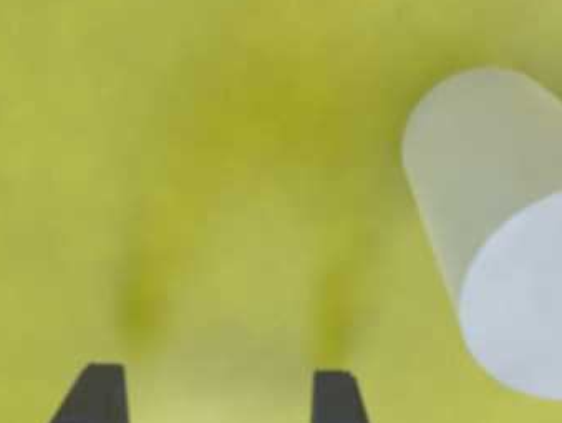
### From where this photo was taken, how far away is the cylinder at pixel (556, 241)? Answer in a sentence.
It's roughly 6.3 cm from the lens.

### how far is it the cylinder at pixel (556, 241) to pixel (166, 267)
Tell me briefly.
Looks like 7.7 cm.

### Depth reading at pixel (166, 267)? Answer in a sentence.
It's about 12.2 cm away.

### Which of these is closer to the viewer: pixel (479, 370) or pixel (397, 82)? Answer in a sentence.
Pixel (397, 82) sits closer.

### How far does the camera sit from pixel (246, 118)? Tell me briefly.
11.0 cm from the camera.

